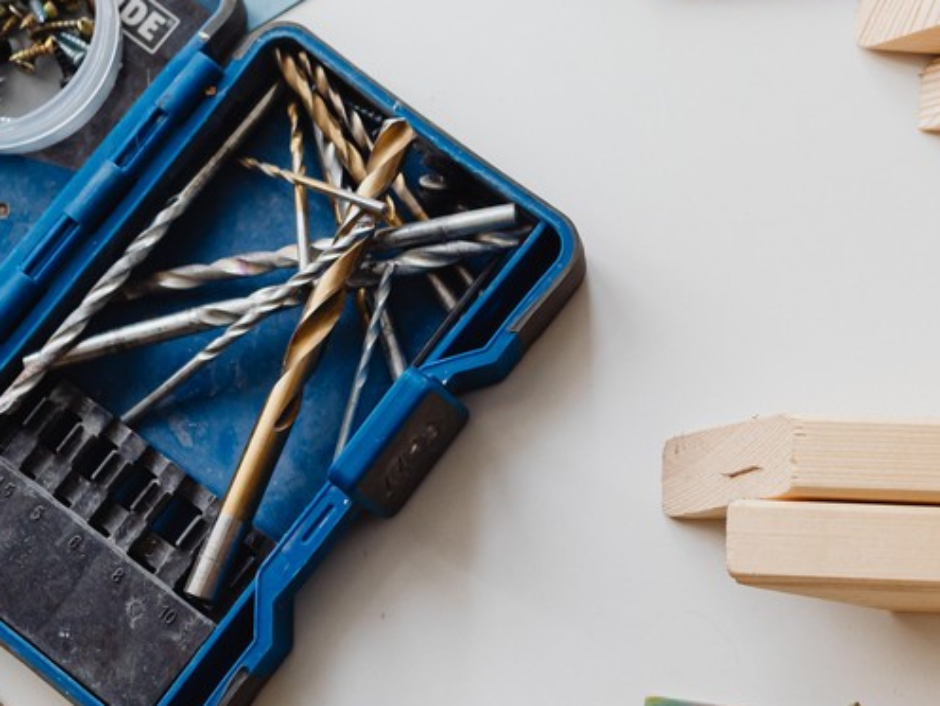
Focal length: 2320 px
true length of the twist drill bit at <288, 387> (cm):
11.5
